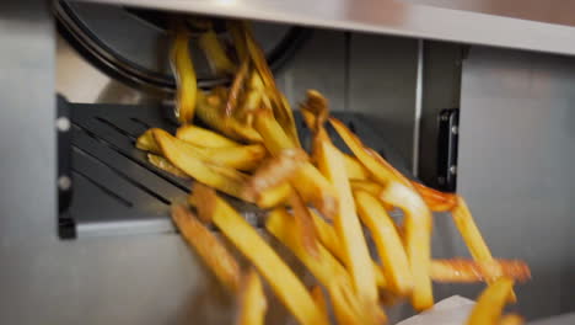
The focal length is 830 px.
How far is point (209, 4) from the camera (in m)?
0.42
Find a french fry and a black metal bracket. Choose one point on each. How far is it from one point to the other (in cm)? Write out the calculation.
French fry: pixel (349, 227), depth ≈ 41.5 cm
Black metal bracket: pixel (64, 170), depth ≈ 45.0 cm
Gap across the image ≈ 15.5 cm
Depth gap = 45.0 - 41.5 = 3.5 cm
Straight-line distance = sqrt(gap across the image^2 + depth gap^2) = sqrt(15.5^2 + 3.5^2) = 15.9 cm
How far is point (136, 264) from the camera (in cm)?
44.1
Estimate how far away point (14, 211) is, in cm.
42.2
